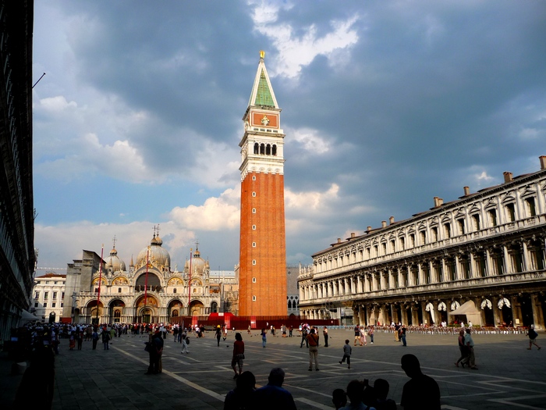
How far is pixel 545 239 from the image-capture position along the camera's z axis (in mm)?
37344

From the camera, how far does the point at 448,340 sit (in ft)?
112

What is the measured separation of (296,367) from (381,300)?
45079 millimetres

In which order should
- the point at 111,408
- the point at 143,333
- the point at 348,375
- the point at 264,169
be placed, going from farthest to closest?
the point at 264,169 > the point at 143,333 > the point at 348,375 > the point at 111,408

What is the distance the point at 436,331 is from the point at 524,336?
1040 cm

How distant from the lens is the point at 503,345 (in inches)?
1115

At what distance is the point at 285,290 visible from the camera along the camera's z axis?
246ft

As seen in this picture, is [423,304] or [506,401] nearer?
[506,401]

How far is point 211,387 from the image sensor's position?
13.8 metres

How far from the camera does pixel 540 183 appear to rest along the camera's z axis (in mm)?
38750

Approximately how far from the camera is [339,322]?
70.9 m

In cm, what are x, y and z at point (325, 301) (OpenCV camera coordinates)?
(949, 1729, 7888)

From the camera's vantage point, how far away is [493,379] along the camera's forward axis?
48.9ft

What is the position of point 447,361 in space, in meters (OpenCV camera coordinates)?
(8.04, 7.23, 20.17)

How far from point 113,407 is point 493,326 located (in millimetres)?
40880

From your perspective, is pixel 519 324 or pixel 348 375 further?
pixel 519 324

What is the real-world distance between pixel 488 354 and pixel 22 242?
33.1 metres

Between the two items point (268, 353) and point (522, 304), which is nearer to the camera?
point (268, 353)

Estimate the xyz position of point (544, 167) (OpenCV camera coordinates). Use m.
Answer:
(24.62, -3.40, 39.75)

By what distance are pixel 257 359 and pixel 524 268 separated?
94.3 ft

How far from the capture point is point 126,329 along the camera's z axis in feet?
211

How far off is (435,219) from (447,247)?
14.1ft

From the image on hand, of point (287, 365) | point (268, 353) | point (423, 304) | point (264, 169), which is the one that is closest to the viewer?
point (287, 365)
